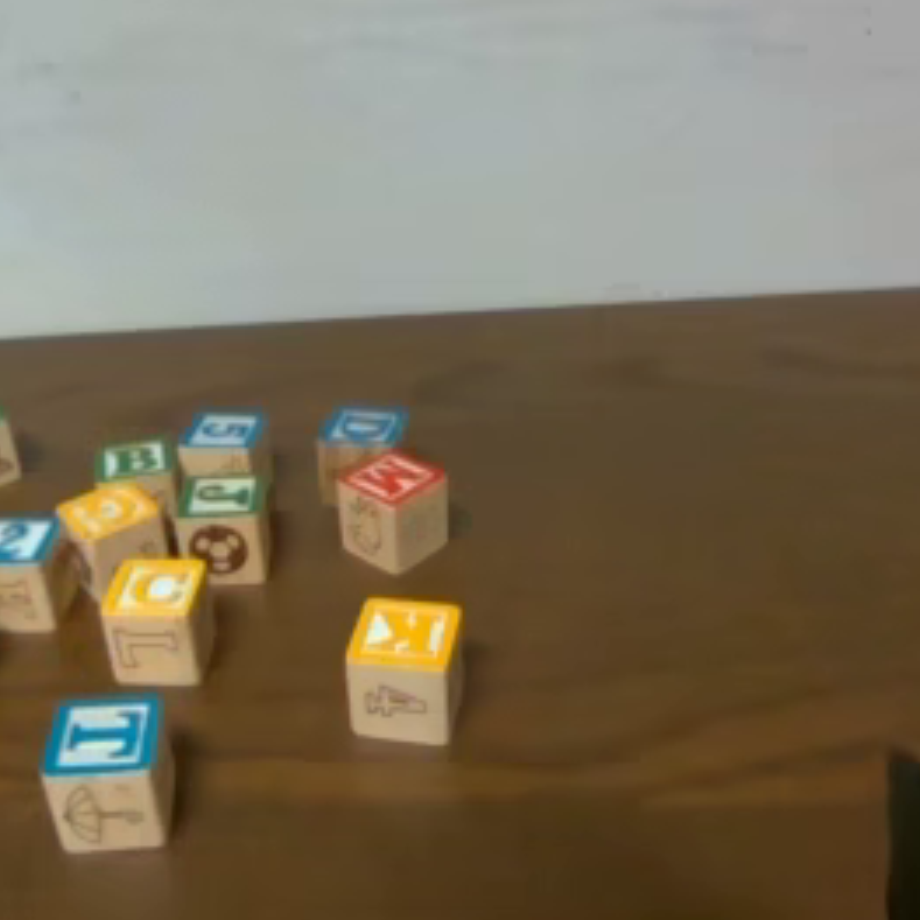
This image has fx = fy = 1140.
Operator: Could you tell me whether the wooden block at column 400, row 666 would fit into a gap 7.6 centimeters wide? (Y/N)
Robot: Y
